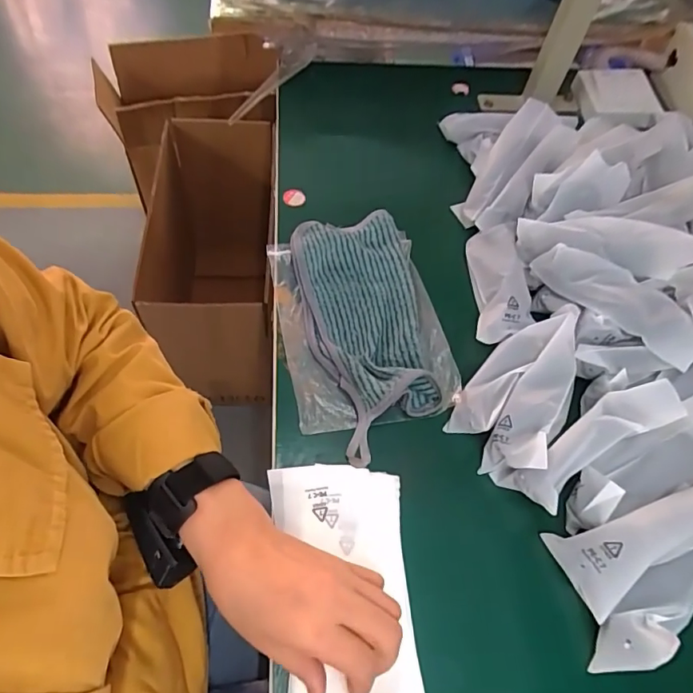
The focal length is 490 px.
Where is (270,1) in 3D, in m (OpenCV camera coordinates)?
(-0.100, -0.425, 0.640)

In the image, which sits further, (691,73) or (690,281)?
(691,73)

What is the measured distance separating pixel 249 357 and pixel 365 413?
695 mm

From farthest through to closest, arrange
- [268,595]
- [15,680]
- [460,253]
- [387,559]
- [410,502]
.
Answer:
[460,253] > [410,502] > [387,559] > [268,595] > [15,680]

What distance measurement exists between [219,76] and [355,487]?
4.115 feet

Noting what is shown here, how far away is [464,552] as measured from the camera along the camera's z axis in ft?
1.30

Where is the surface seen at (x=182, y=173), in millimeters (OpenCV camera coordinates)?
(-438, -444, 1291)

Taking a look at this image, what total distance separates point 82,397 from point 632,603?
0.40 meters

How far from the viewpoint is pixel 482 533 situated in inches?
15.71

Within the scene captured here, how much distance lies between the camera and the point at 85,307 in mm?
322

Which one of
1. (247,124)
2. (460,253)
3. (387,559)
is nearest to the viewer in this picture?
(387,559)

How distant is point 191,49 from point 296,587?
1346 millimetres

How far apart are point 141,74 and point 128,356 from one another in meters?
1.34

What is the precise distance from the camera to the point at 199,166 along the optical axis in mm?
1269

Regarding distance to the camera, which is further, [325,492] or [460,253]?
[460,253]

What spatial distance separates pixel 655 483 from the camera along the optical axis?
0.38m

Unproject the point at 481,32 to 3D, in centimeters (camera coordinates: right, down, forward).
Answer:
(15.8, -37.5, 64.2)

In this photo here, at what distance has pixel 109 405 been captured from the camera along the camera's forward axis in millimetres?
313

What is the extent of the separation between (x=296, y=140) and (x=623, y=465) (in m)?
0.48

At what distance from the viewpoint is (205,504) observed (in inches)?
11.79

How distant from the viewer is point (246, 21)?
24.30 inches

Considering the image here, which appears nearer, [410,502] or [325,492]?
[325,492]

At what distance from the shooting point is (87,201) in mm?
1554
